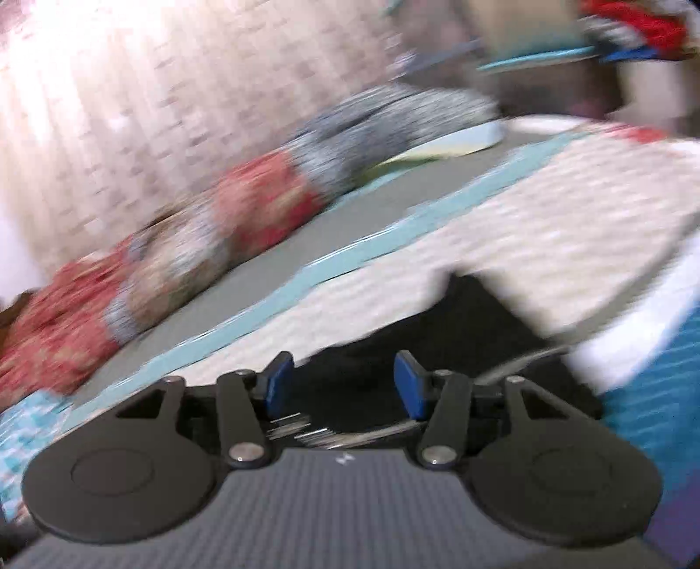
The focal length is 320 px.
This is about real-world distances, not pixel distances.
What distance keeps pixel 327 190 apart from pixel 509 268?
55.2cm

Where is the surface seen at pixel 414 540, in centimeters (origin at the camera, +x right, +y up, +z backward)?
(1.1, -3.9, -3.6)

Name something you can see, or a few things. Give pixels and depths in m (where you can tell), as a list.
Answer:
- pants [473,333]
- drawcord [516,363]: 0.165 m

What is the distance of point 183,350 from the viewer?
0.501 m

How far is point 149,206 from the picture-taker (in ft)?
4.051

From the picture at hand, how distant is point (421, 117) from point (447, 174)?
0.253m

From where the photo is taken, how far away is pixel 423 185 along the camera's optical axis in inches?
21.96

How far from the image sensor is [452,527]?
3.8 centimetres

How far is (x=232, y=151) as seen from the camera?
124.3 centimetres

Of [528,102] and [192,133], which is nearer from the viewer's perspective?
[528,102]

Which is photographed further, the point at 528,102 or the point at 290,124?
the point at 290,124

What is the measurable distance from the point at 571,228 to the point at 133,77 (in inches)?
61.02

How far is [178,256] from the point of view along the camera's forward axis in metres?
0.716

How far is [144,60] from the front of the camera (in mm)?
957

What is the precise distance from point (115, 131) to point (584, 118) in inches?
63.63

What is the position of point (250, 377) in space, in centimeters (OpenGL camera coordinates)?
(-2.8, -2.9, -9.2)

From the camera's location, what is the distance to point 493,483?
0.045 meters

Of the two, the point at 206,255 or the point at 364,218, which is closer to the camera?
the point at 364,218
